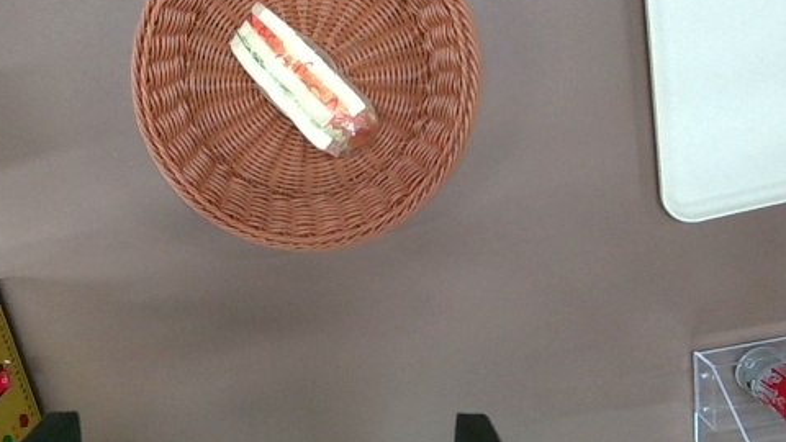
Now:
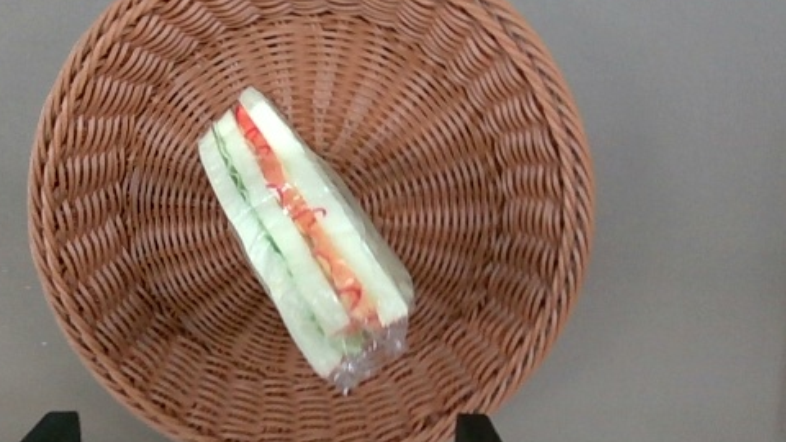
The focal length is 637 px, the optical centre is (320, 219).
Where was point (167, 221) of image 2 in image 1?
[216, 101]
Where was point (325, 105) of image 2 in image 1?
[304, 8]
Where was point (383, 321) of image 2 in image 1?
[352, 113]
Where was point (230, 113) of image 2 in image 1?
[246, 22]
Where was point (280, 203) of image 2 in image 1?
[285, 65]
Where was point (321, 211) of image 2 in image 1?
[309, 63]
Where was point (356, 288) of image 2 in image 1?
[334, 99]
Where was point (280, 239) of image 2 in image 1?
[288, 84]
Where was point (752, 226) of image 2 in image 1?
[597, 50]
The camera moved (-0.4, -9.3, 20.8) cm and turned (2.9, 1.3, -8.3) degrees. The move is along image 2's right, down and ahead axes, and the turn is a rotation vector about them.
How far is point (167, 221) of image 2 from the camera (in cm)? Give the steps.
Same point in image 1: (216, 101)
Lens distortion: small
Without the rotation = (216, 101) rotated by (-2.9, -1.3, 8.3) degrees = (218, 119)
Shift in y = 119 - 221 = -102 px
Pixels from centre = 119 - 219 = -100 px
Depth = (focal length * move down - pixels from centre * move ahead) / shift = (637 * (-9.3) - (-100) * 20.8) / (-102) = (-5924.1 - (-2080)) / (-102) = -3844.1 / (-102) = 37.7 cm
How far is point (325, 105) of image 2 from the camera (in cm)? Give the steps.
Same point in image 1: (304, 8)
Lens distortion: small
Without the rotation = (304, 8) rotated by (-2.9, -1.3, 8.3) degrees = (318, 42)
Shift in y = 42 - 105 = -63 px
Pixels from centre = 42 - 219 = -177 px
Depth = (focal length * move down - pixels from centre * move ahead) / shift = (637 * (-9.3) - (-177) * 20.8) / (-63) = (-5924.1 - (-3681.6)) / (-63) = -2242.5 / (-63) = 35.6 cm
